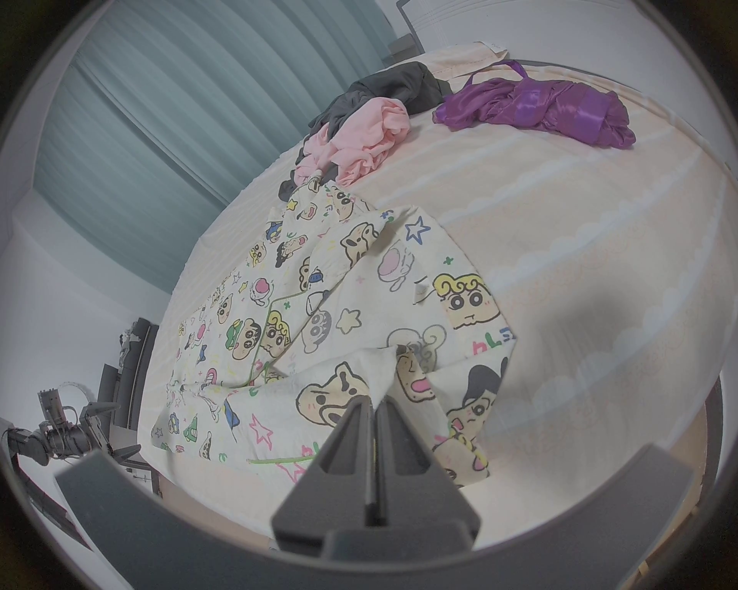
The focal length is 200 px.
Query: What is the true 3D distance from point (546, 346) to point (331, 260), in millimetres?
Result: Around 186 mm
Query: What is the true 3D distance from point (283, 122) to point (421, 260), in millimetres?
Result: Around 1574 mm
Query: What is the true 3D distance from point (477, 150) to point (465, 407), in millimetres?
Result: Around 272 mm
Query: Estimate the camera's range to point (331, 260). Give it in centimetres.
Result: Around 19.3 cm
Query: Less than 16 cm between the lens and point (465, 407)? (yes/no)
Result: Yes
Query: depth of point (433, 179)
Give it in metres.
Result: Around 0.205 m
